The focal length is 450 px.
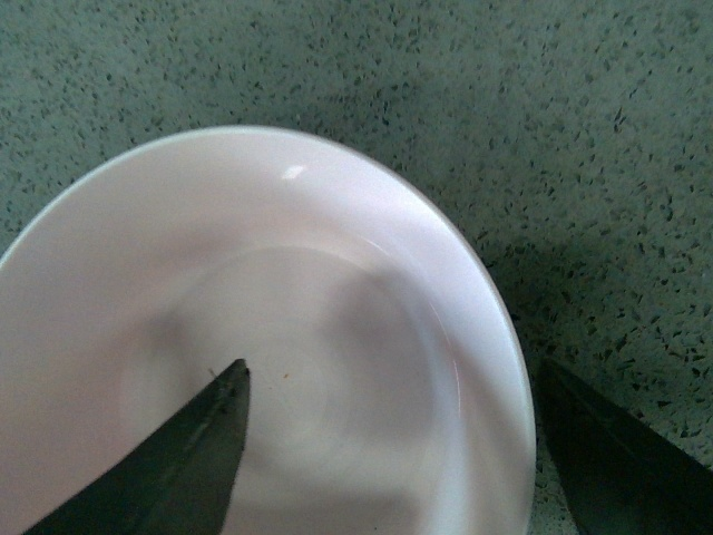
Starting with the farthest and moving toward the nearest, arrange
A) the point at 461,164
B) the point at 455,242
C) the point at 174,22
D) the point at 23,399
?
the point at 174,22, the point at 461,164, the point at 23,399, the point at 455,242

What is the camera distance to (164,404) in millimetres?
121

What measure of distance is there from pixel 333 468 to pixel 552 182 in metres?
0.096

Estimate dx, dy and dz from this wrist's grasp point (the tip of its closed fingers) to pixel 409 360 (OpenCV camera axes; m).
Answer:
(0.006, 0.000, 0.014)

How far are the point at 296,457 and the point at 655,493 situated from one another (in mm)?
79

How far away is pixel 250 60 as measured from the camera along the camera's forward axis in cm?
14.1

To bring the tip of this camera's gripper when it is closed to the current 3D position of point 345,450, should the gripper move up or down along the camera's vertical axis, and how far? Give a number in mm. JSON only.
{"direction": "down", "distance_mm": 23}

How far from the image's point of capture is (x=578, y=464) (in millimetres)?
84

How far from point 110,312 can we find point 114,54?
0.308ft

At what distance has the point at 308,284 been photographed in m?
0.121

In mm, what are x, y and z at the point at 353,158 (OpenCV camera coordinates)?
(-1, -21, 80)

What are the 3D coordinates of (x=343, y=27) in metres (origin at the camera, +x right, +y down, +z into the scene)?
(-0.004, -0.077, 0.139)

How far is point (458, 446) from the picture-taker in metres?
0.104

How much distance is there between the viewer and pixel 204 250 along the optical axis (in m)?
0.120

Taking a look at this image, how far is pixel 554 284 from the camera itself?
0.386ft

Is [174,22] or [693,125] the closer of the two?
[693,125]

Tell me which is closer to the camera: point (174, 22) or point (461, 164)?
point (461, 164)

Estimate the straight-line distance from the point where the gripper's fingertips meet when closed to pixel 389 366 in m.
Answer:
0.016

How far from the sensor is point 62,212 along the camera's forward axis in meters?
0.091

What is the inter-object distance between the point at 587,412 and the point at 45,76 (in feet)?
0.630

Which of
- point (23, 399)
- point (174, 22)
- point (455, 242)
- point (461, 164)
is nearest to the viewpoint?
point (455, 242)

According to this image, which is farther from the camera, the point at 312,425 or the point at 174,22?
the point at 174,22

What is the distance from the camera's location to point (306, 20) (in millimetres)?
141

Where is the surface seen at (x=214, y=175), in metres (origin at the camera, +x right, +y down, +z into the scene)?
(-0.032, -0.022, 0.099)

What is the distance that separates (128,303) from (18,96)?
96mm

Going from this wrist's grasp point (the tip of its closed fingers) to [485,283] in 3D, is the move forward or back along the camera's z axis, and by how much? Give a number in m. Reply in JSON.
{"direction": "back", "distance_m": 0.025}

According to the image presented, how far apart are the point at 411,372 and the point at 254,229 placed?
56mm
